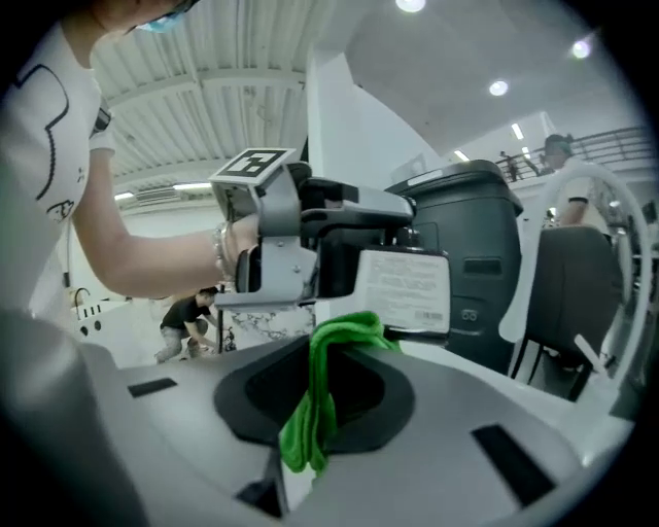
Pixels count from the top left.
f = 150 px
(1) Which of the surface at (322,179) and the cloth at (320,397) is at the front, depth-wise?
Solution: cloth at (320,397)
(2) Which of the surface at (361,281) and the surface at (305,238) is at the front, depth-wise?
Solution: surface at (361,281)
(3) Which of the surface at (394,314) and the surface at (353,187) is at the front, depth-wise?
Solution: surface at (394,314)
(4) How far apart are the cloth at (320,397) and the surface at (375,255) in real space, point to point in centimeters?
Solution: 11.0
(5) distance from camera to the surface at (412,262) in centimeters?
Solution: 10.3
(6) Give me the range from the camera to the surface at (375,255). (in centimeters)
Solution: 10.9
(7) How much distance lies between the surface at (353,187) and the surface at (412,262), point to point in centimeters?
Solution: 7.4
